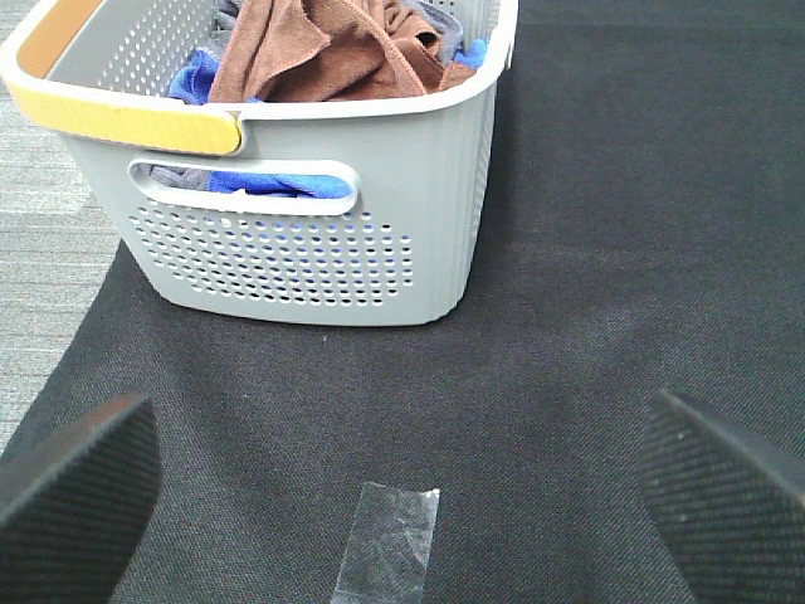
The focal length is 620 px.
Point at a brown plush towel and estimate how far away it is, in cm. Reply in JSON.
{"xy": [330, 48], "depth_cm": 45.4}
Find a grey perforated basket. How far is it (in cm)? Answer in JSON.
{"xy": [316, 252], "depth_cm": 36.2}
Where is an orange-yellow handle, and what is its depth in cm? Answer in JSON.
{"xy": [120, 120], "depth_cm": 29.6}
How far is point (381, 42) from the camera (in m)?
0.430
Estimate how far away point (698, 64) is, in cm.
61.2
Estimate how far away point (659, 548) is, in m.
0.332
